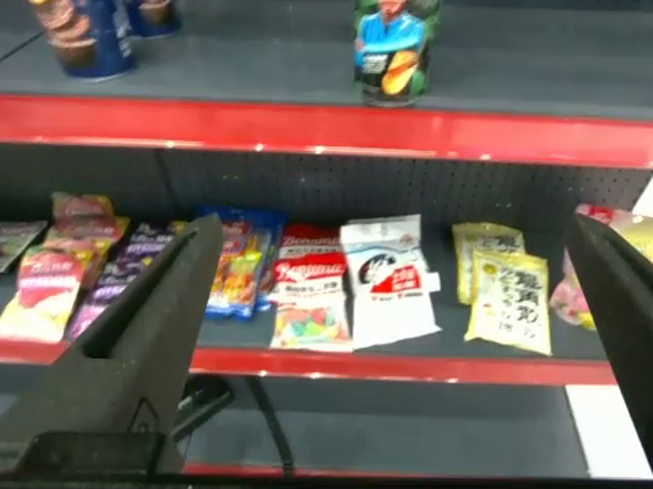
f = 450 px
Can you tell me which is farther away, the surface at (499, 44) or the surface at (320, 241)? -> surface at (320, 241)
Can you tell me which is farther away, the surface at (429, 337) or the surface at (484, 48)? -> surface at (429, 337)
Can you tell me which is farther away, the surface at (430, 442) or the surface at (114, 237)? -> surface at (430, 442)
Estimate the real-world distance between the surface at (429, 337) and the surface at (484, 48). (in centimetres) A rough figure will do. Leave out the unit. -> 43
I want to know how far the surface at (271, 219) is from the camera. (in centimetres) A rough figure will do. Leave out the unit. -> 86
